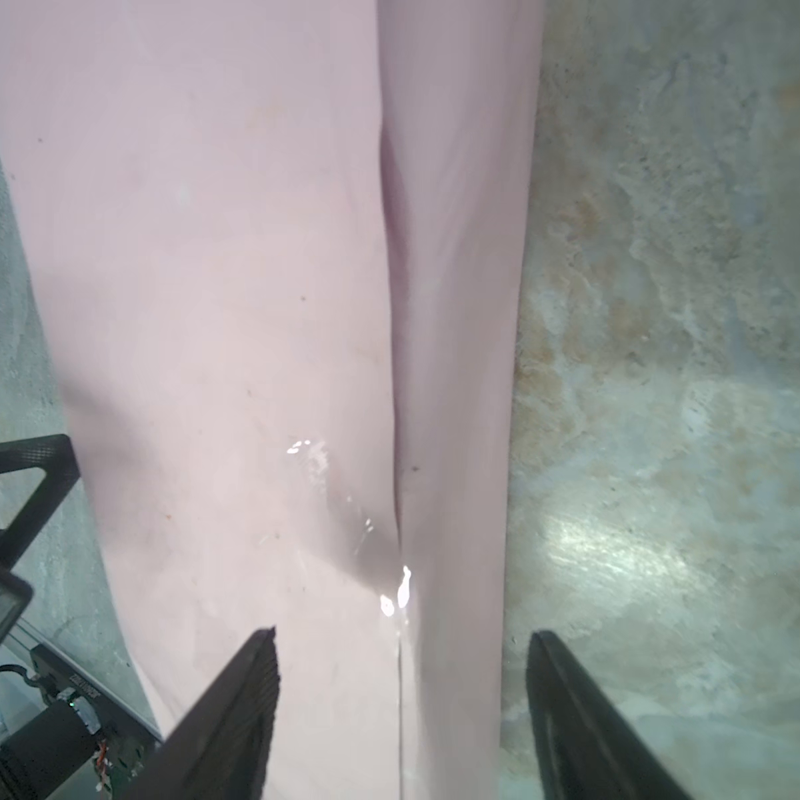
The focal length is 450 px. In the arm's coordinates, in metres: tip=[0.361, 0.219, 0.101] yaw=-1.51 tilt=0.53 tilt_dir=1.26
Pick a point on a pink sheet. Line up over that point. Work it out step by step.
Pink sheet: pixel (181, 273)
Spot straight below the gripper: (510, 483)
Gap right in the picture ≈ -0.062 m
Gap up in the picture ≈ 0.072 m
Picture right, in the arm's axes = (cos(yaw), sin(yaw)) = (cos(-1.51), sin(-1.51)) = (0.061, -0.998)
Picture up, in the arm's axes = (-sin(yaw), cos(yaw)) = (0.998, 0.061)
Move = gap right * picture right + gap up * picture up = -0.062 * (0.061, -0.998) + 0.072 * (0.998, 0.061) = (0.068, 0.066) m
New position = tip + move = (0.361, 0.219) + (0.068, 0.066) = (0.429, 0.285) m
Distance to move = sqrt(0.068^2 + 0.066^2) = 0.095 m
Lined up before moving (within 0.02 m)? 0.095 >= 0.02, so no
